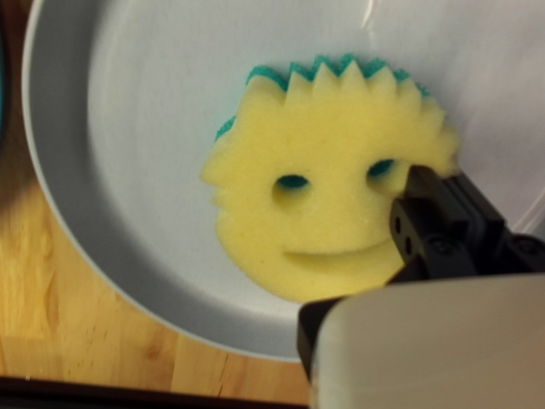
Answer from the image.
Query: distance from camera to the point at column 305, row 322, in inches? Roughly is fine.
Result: 4 inches
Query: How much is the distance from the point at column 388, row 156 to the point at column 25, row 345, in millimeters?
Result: 245 millimeters
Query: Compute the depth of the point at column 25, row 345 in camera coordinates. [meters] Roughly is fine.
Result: 0.25 meters
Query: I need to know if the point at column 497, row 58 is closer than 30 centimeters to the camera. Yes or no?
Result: yes
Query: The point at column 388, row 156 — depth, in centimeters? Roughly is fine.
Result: 15 centimeters
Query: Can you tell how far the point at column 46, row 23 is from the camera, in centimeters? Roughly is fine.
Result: 13 centimeters
